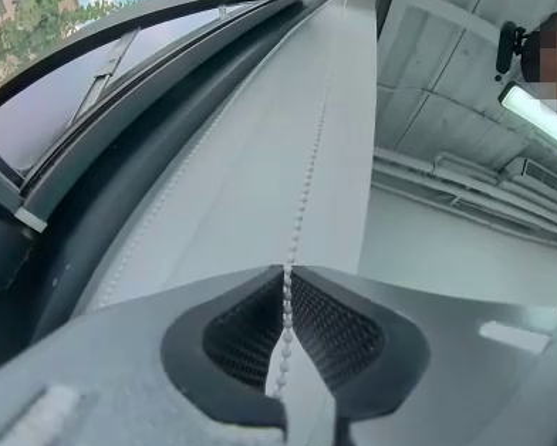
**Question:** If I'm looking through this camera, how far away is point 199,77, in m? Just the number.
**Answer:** 0.234

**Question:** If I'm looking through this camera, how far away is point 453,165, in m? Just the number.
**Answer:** 1.533

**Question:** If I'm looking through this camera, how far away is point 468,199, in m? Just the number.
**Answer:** 1.638

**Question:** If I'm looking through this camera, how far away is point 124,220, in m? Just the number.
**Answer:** 0.191

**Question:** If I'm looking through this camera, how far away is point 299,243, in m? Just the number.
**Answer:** 0.205

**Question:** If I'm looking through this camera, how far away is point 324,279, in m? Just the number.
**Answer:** 0.099

